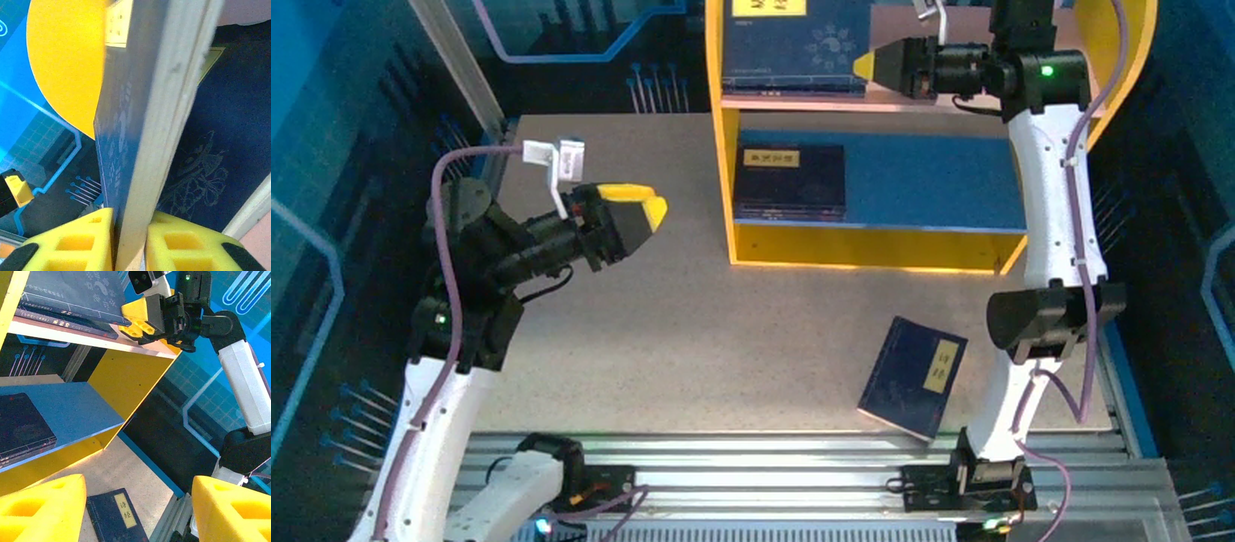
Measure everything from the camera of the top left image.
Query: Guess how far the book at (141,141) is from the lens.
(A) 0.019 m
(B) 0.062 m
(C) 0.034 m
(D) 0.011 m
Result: B
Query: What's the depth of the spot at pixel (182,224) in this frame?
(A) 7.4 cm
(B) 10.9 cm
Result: A
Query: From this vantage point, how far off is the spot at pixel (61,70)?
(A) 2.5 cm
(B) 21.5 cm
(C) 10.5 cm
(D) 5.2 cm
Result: B
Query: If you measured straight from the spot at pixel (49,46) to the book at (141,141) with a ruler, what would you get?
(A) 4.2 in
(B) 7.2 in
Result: B
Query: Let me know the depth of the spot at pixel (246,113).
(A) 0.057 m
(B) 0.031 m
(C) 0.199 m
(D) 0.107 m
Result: D
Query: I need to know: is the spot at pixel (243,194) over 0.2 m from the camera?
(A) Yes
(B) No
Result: B
